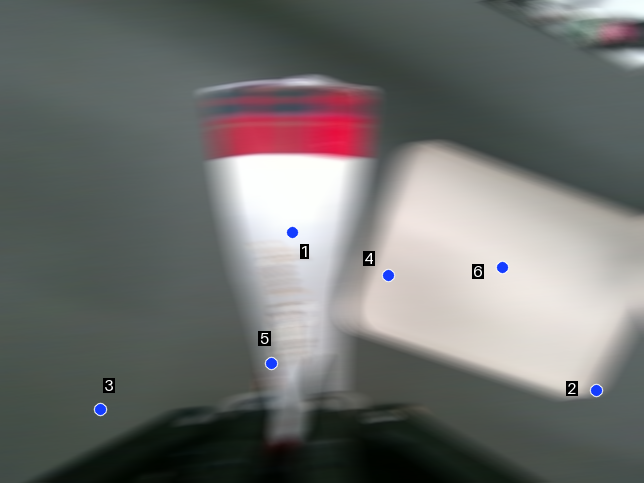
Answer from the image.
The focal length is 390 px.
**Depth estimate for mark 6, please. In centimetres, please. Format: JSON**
{"value_cm": 52}

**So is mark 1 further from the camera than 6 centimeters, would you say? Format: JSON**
{"value": true}

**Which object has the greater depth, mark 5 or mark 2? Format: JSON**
{"value": "mark 2"}

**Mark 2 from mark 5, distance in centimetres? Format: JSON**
{"value_cm": 63}

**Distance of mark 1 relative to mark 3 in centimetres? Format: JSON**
{"value_cm": 61}

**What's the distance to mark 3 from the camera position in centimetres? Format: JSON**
{"value_cm": 57}

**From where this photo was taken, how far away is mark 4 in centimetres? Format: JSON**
{"value_cm": 53}

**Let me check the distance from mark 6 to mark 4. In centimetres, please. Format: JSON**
{"value_cm": 15}

